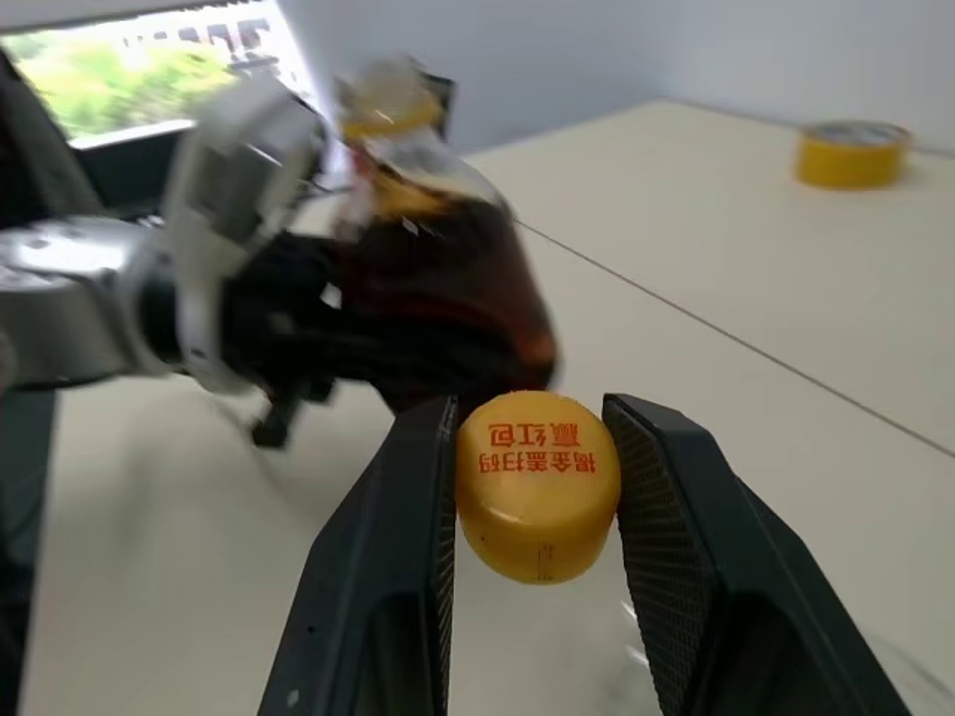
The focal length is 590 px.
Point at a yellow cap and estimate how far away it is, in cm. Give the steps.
Location: (537, 481)
Edges: (538, 391), (538, 583)
Apparent size = 583 - 391 = 192 px
Actual size ~ 2.9 cm
Depth = focal length * actual size / apparent size = 590 * 2.9 / 192 = 8.9 cm
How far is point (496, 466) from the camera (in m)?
0.086
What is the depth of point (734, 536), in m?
0.064
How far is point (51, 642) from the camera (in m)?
0.259
